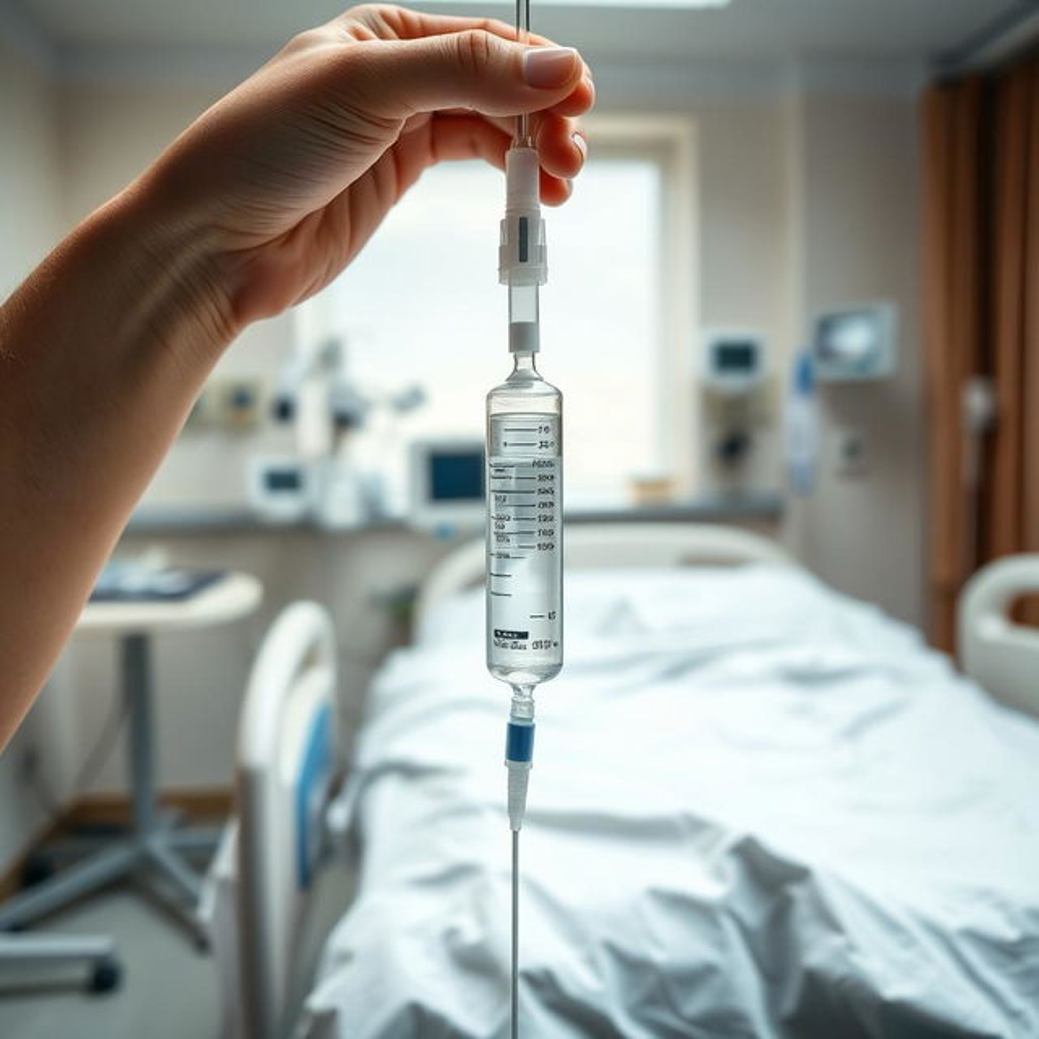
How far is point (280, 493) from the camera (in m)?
2.768
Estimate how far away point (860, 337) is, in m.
2.799
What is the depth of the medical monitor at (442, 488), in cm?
268.8
